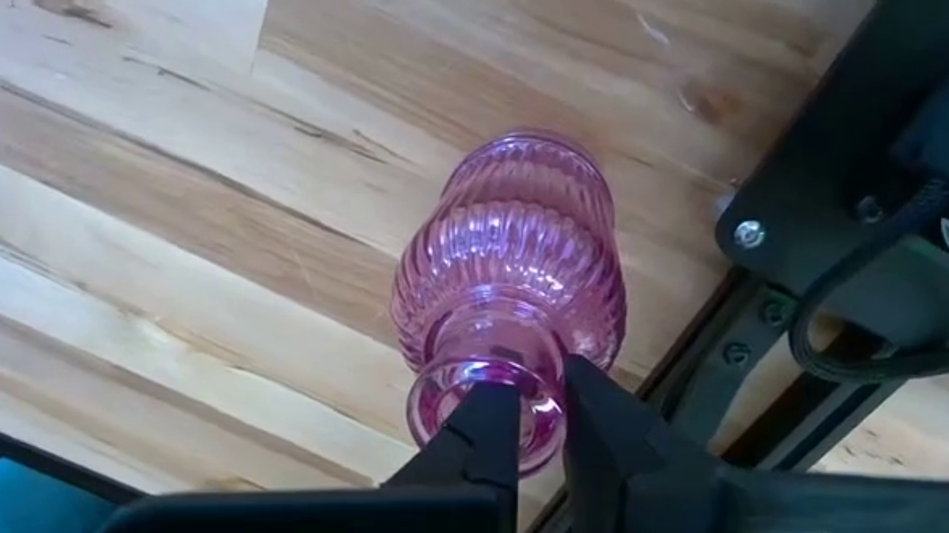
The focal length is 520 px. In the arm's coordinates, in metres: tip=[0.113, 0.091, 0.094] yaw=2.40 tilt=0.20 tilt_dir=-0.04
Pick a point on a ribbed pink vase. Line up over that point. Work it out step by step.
Ribbed pink vase: at (510, 299)
Where the gripper would land: (537, 380)
Offset right in the picture: about -0.007 m
Offset up in the picture: about 0.014 m
Picture right, in the arm's axes = (cos(yaw), sin(yaw)) = (cos(2.40), sin(2.40)) = (-0.737, 0.675)
Picture up, in the arm's axes = (-sin(yaw), cos(yaw)) = (-0.675, -0.737)
Move = offset right * picture right + offset up * picture up = -0.007 * (-0.737, 0.675) + 0.014 * (-0.675, -0.737) = (-0.004, -0.015) m
New position = tip + move = (0.113, 0.091) + (-0.004, -0.015) = (0.109, 0.076) m
Distance to move = sqrt((-0.004)^2 + (-0.015)^2) = 0.016 m
Lined up already (within 0.02 m)? 0.016 < 0.02, so yes
